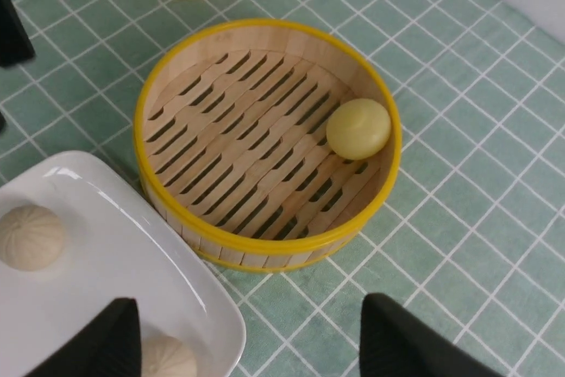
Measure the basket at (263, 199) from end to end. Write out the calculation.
Physical span ≈ 22.5 cm
Edge pixels: (173, 48), (357, 232)
Apparent span = √((357 − 173)² + (232 − 48)²) = 260 px
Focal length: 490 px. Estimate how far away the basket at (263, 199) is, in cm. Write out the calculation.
Distance from the camera = focal length × physical span ÷ apparent span = 490 × 22.5 ÷ 260 = 42.4 cm
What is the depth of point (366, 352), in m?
0.11
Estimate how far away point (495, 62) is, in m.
0.55
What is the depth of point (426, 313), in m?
0.42
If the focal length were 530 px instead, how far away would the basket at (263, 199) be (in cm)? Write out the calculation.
Distance from the camera = focal length × physical span ÷ apparent span = 530 × 22.5 ÷ 260 = 45.9 cm
